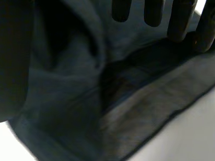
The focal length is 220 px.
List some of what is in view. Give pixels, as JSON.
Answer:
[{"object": "open hem", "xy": [160, 102]}]

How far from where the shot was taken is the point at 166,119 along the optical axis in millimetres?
175

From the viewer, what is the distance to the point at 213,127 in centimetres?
17.6

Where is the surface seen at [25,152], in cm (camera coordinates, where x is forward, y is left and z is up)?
(17.7, 6.8, -6.0)

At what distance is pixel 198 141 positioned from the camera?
0.553 feet

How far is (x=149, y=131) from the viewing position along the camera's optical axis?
0.176m

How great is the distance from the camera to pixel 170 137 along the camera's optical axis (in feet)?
0.569

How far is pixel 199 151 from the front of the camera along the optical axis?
0.162 m

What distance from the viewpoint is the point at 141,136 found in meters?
0.175

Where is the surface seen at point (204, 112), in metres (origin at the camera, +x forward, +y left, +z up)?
(0.188, -0.086, -0.029)

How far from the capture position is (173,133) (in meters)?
0.175
